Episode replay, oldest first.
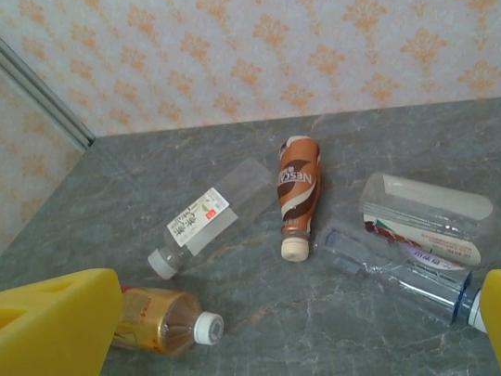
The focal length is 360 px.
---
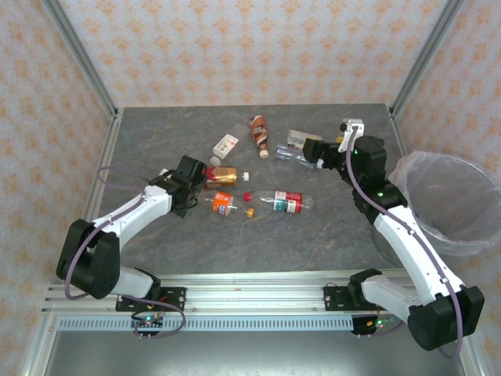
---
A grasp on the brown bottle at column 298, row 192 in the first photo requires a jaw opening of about 5.0 centimetres.
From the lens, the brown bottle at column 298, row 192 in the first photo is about 45.3 centimetres away.
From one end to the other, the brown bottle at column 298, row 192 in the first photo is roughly 16.7 centimetres.
